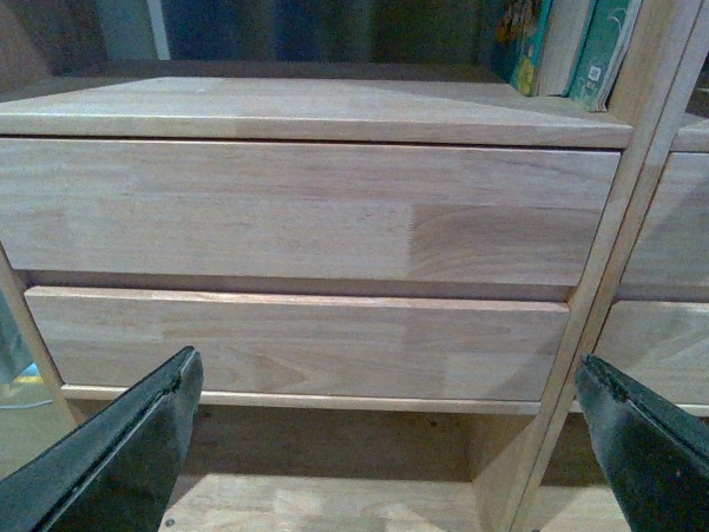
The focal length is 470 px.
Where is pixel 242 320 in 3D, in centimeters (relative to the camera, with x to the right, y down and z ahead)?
(-11.4, 5.5, 47.8)

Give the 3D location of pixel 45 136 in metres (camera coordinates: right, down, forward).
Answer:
(-0.260, -0.109, 0.388)

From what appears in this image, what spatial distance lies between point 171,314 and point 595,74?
0.456 metres

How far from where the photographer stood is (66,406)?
55.3cm

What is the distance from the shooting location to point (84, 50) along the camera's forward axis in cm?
58.0

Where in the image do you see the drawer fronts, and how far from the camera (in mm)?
[300, 210], 412 mm

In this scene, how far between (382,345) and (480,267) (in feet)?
0.427

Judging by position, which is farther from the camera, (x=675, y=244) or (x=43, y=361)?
(x=43, y=361)

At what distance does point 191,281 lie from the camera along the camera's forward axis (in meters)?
0.463

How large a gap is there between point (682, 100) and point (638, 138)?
37 mm

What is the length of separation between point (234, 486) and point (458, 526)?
14.77 inches

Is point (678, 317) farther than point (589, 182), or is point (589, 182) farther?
point (678, 317)

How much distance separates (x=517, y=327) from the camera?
47.8 cm

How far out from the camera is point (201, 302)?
46.7cm

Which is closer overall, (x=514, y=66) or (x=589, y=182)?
(x=589, y=182)

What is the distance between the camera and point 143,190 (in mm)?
406

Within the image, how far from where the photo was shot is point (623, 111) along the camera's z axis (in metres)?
0.388

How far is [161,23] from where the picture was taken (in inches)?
28.12
